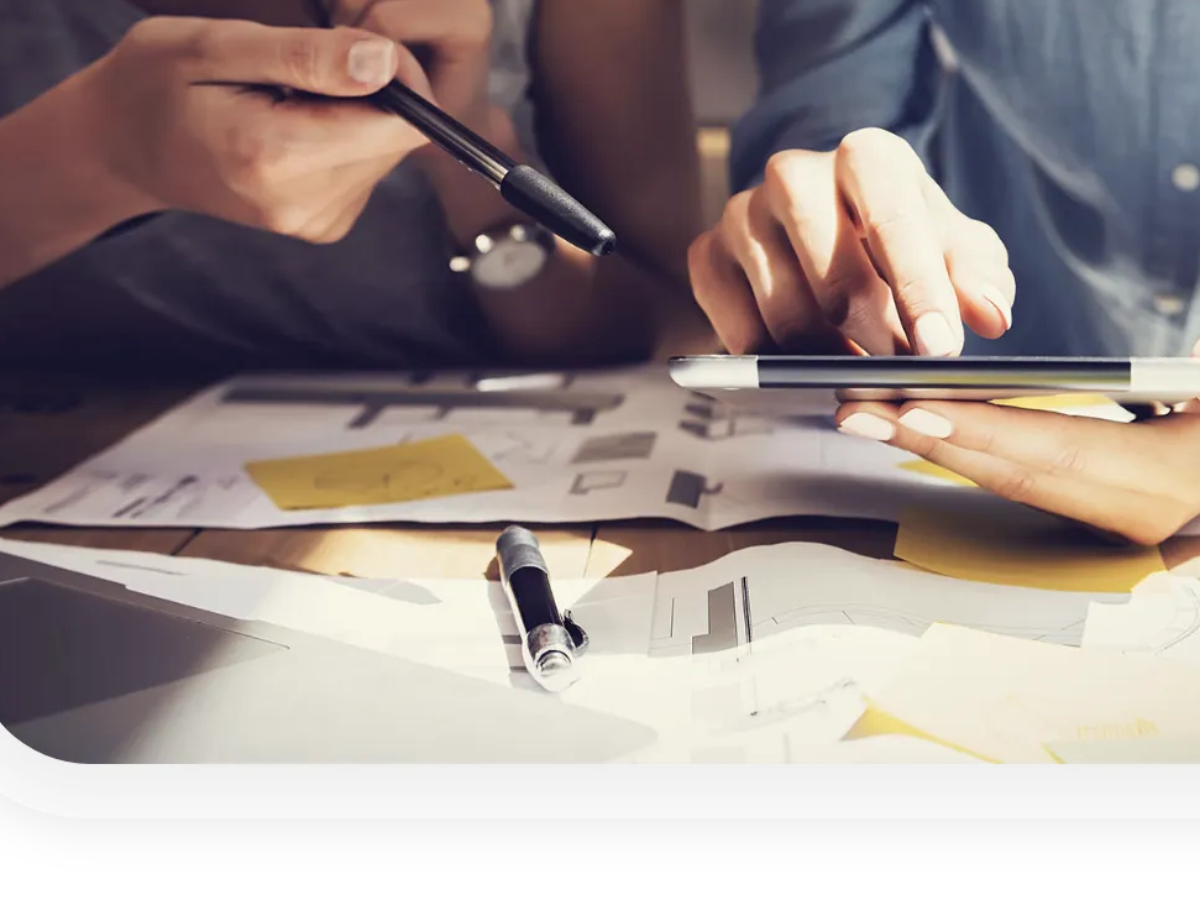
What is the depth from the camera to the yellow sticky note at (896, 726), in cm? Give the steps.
Opposite edges: (846, 735), (985, 758)
Physical span across the line of sight ≈ 4.8 cm
Span in pixels = √((985 − 846)² + (758 − 735)²) = 141 px
Focal length ≈ 1310 px
Depth = focal length × physical span ÷ span in pixels = 1310 × 4.8 ÷ 141 = 44.6 cm
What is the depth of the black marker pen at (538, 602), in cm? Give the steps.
Opposite edges: (517, 525), (564, 690)
Physical span across the line of sight ≈ 6.4 cm
Span in pixels = √((564 − 517)² + (690 − 525)²) = 172 px
Depth = focal length × physical span ÷ span in pixels = 1310 × 6.4 ÷ 172 = 48.7 cm
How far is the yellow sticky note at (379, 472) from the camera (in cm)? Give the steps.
Opposite edges: (261, 491), (492, 462)
Physical span across the line of sight ≈ 11.7 cm
Span in pixels = √((492 − 261)² + (491 − 462)²) = 233 px
Depth = focal length × physical span ÷ span in pixels = 1310 × 11.7 ÷ 233 = 65.8 cm
